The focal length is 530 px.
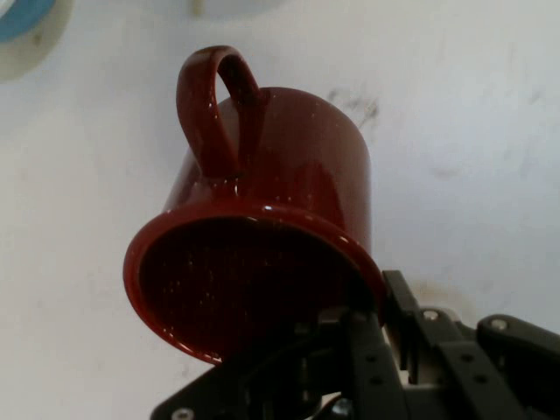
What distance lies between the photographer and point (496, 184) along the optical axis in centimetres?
33.9

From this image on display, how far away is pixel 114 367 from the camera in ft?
1.28

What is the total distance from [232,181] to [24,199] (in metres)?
0.30

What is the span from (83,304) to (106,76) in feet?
0.55

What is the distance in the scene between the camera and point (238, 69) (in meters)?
0.18

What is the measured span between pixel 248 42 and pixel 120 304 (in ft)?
0.69

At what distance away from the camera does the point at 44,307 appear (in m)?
0.40

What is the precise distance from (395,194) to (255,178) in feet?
0.69

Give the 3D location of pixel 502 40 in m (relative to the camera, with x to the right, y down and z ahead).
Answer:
(0.140, -0.107, 0.337)

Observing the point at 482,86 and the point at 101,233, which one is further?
the point at 101,233

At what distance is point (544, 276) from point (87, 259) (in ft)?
1.02

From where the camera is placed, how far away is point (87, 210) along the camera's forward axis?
1.280ft

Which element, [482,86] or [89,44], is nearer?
[482,86]

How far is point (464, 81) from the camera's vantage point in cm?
34.2

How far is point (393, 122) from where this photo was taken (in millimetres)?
350

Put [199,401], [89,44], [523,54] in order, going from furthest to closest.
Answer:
[89,44], [523,54], [199,401]

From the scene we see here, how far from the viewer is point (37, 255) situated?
1.307 feet

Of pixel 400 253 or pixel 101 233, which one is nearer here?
pixel 400 253

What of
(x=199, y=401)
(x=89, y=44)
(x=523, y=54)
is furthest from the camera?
(x=89, y=44)

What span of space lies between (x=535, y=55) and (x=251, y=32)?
0.18 metres

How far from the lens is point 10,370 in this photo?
1.335ft

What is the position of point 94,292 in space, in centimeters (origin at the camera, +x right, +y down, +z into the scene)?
(-13.7, 6.1, 39.2)

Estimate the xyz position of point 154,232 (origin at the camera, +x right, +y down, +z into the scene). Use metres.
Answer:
(-0.037, 0.007, 0.158)
